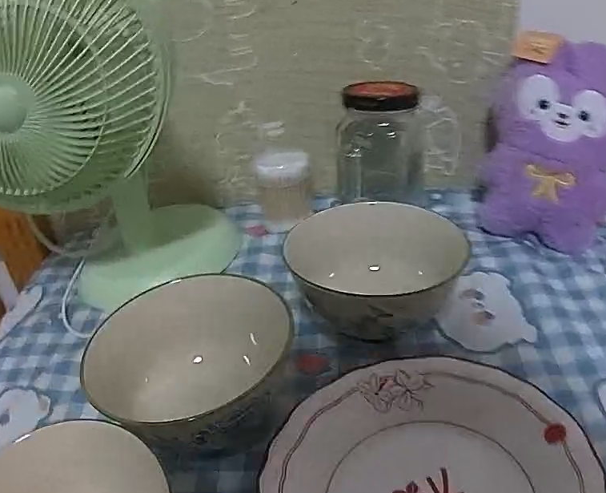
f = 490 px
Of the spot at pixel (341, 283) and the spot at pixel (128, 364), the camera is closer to the spot at pixel (128, 364).
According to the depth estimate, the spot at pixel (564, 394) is 28.0 centimetres from the camera.
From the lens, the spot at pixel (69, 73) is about 27.9 centimetres away.
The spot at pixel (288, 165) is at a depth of 47.3 centimetres.
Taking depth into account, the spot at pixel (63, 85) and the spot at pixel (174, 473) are 25.4 centimetres apart.
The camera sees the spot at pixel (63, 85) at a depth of 28.3 centimetres.
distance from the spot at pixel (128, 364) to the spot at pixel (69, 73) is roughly 19.0 centimetres
